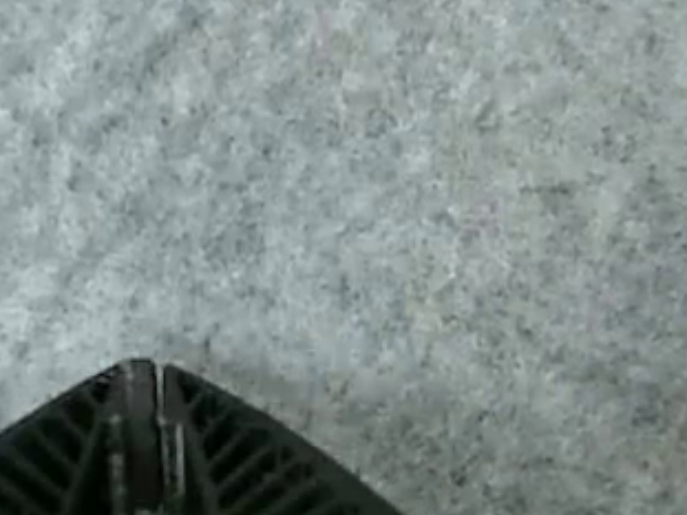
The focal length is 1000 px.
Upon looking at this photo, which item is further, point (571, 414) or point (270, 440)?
point (571, 414)

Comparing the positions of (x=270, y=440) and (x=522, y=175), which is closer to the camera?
(x=270, y=440)

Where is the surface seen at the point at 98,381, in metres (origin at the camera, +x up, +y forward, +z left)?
(-0.015, 0.115, 0.029)

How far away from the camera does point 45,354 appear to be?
123mm

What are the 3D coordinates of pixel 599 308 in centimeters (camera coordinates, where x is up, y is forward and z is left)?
(-0.6, 13.8, -3.3)

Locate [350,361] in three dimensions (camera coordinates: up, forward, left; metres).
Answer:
(-0.013, 0.132, -0.001)

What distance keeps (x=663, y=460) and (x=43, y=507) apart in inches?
3.20

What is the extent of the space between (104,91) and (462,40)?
4.7 centimetres

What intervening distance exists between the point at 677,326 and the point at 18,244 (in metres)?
0.086

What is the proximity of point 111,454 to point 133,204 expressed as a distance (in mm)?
33

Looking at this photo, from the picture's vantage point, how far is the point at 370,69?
13.2 cm

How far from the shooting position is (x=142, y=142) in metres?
0.127

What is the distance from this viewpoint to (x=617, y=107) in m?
0.139

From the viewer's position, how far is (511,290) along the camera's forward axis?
136mm

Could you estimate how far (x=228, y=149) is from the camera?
129 millimetres

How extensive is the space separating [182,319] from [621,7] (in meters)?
0.071

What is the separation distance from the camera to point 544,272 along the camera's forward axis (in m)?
0.136

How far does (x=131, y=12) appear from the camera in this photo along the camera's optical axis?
0.127 m

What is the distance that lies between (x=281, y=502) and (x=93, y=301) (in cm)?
4.1

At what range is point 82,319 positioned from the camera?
0.125m
